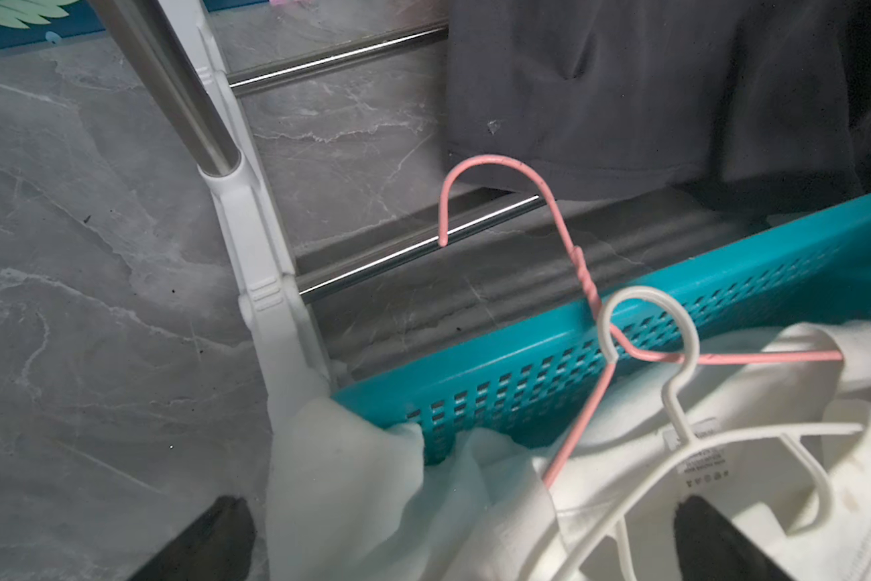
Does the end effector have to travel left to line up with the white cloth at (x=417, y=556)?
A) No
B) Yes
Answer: B) Yes
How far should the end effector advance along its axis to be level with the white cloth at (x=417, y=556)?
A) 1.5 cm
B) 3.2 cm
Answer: B) 3.2 cm
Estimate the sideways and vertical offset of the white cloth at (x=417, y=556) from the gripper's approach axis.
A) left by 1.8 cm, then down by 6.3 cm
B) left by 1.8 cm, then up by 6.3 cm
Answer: A) left by 1.8 cm, then down by 6.3 cm
